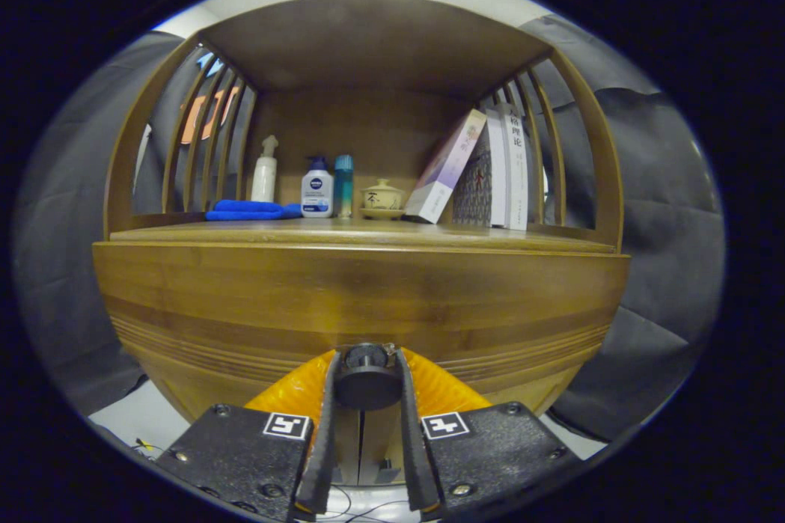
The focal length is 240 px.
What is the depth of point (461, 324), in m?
0.149
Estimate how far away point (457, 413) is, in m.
0.064
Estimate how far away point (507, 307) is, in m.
0.148
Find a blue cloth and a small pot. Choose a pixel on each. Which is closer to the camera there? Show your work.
Blue cloth: at (230, 209), depth ≈ 32.8 cm
Small pot: at (380, 196), depth ≈ 40.5 cm
Depths: 32.8 < 40.5
Answer: blue cloth
